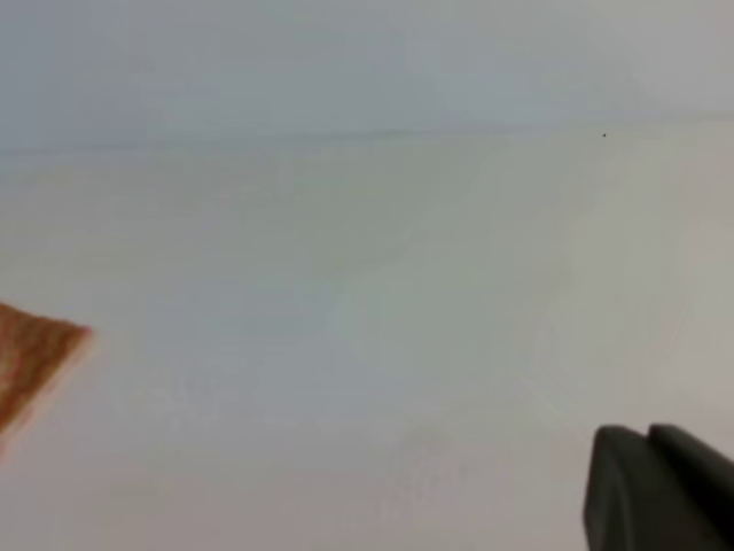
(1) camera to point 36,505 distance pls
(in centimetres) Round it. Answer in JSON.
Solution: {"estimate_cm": 26}
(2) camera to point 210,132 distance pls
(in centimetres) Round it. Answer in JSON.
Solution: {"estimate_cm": 49}
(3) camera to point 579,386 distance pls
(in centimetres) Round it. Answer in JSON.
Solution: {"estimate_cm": 30}
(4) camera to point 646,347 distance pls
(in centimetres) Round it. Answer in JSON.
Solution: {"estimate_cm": 31}
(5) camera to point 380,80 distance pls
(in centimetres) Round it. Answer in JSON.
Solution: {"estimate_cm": 46}
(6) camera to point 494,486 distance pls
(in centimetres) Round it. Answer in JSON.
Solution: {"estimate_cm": 26}
